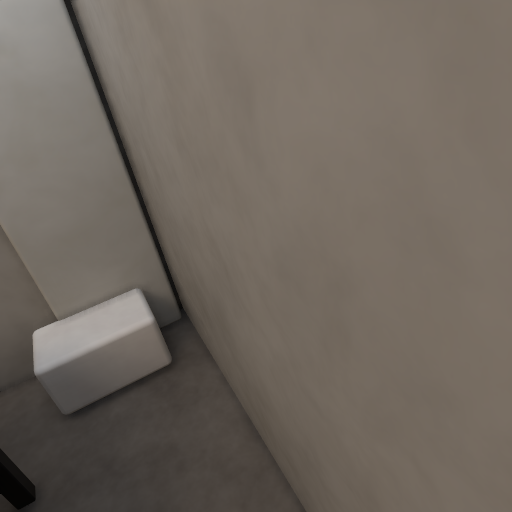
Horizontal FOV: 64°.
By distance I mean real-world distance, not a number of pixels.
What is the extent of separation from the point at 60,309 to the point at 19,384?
0.536 m

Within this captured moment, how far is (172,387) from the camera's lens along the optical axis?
192.4 centimetres

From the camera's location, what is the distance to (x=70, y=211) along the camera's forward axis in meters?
1.792

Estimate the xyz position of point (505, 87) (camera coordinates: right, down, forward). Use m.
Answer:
(0.138, -0.093, 0.224)

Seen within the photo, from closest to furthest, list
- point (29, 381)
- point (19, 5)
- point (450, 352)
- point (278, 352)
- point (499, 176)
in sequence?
point (499, 176)
point (450, 352)
point (278, 352)
point (19, 5)
point (29, 381)

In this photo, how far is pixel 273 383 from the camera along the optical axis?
3.412 ft

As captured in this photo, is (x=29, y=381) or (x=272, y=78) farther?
(x=29, y=381)

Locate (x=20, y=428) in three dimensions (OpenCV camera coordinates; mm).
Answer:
(-1094, 802, 1886)

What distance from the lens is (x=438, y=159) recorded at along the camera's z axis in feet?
0.934

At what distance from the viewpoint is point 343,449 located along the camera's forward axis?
739 mm

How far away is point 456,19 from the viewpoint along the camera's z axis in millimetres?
233

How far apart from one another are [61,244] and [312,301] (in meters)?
1.575

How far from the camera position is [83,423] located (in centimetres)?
184.4

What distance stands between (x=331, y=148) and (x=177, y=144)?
624 millimetres

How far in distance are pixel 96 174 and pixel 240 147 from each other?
1366 mm

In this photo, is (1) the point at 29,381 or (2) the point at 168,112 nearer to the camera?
(2) the point at 168,112

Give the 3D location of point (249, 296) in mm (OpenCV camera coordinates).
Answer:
(-15, 90, 906)

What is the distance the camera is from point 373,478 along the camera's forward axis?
0.658 m

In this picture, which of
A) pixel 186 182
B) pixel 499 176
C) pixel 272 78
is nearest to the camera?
pixel 499 176

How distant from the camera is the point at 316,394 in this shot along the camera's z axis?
29.62 inches

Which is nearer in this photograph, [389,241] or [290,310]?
[389,241]

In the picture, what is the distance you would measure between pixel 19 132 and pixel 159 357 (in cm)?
114.7

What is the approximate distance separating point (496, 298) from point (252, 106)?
0.360 meters
